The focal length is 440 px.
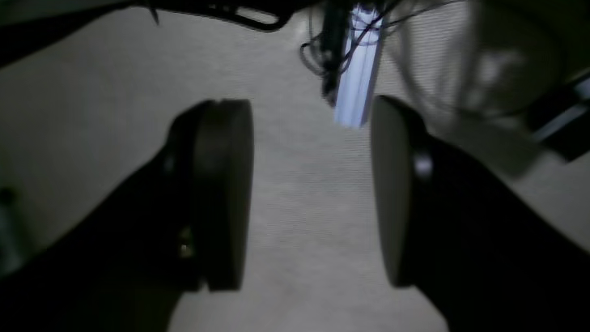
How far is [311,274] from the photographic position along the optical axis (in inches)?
50.65

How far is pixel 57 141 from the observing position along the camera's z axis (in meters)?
1.492

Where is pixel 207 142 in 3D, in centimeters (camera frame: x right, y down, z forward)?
(-1.6, -0.4, 8.3)

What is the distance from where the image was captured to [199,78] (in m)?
1.144

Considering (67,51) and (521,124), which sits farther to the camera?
(67,51)

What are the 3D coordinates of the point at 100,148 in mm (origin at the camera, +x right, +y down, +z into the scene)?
(-614, -58, 1421)

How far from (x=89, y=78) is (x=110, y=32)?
0.181 m

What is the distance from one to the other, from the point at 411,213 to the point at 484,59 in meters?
0.847

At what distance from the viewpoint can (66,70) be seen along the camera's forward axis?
4.361 feet

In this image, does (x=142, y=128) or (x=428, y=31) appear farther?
(x=142, y=128)

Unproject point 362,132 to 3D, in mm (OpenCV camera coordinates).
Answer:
(156, -79, 1022)

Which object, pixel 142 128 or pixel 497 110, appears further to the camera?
pixel 142 128

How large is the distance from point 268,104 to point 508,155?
556 mm

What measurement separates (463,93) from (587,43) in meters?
0.228

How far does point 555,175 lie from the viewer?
0.856m

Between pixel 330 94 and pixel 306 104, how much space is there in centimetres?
9.2

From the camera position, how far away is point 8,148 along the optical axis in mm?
1619

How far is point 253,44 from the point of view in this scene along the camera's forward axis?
1037mm

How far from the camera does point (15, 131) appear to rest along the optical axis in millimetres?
1559

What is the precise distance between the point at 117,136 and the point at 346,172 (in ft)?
2.398

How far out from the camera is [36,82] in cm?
140.7
